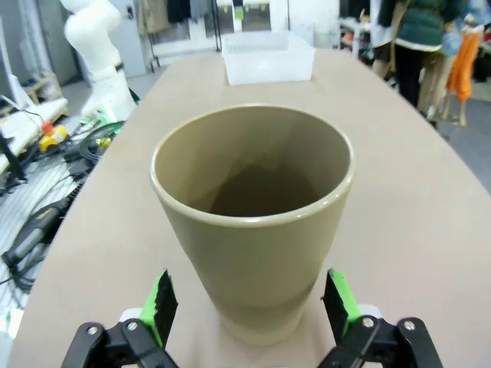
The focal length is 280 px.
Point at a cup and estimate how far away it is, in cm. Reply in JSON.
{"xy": [253, 231], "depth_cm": 8.2}
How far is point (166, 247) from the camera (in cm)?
27.8
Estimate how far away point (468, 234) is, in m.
0.252
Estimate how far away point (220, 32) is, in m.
3.336
